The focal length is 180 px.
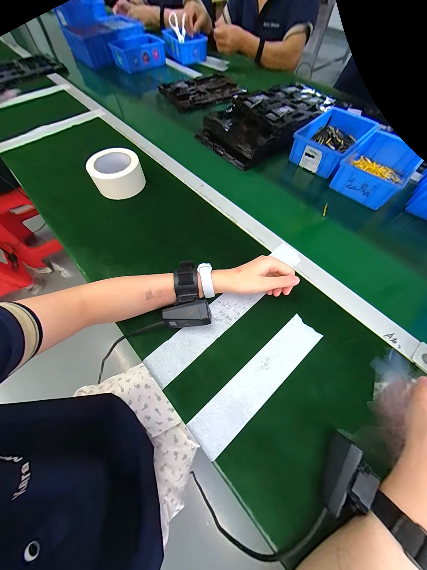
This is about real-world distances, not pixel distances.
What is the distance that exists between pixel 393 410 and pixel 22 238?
1819 mm

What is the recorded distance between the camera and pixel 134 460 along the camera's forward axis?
0.320 m

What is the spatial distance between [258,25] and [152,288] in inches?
61.63

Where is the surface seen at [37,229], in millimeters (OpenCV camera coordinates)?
(-1090, -343, 1133)

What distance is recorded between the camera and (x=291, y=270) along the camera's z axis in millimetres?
294

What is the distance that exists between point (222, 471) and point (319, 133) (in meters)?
0.804

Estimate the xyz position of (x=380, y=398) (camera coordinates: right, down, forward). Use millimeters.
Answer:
(236, 160, 257)

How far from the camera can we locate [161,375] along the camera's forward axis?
268mm

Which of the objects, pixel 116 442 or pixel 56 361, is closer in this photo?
pixel 116 442

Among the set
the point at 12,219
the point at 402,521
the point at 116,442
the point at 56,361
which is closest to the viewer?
the point at 402,521

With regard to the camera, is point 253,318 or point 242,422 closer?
point 242,422

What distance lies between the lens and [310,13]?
778mm

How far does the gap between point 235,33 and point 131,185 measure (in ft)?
3.285

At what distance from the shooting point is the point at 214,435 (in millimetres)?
237

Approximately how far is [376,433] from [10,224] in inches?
67.25

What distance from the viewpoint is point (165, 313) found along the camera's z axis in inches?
10.85

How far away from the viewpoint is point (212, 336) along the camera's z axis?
294 mm

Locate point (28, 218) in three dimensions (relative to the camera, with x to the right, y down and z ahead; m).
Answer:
(-1.065, -0.385, 1.051)

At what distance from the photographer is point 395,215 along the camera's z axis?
45.6 cm

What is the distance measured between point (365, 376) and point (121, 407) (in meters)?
0.437

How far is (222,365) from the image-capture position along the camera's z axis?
0.273 meters

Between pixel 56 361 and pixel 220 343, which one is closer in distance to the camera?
pixel 220 343

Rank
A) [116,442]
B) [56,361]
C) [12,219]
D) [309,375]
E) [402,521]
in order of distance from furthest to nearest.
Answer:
[12,219], [56,361], [116,442], [309,375], [402,521]
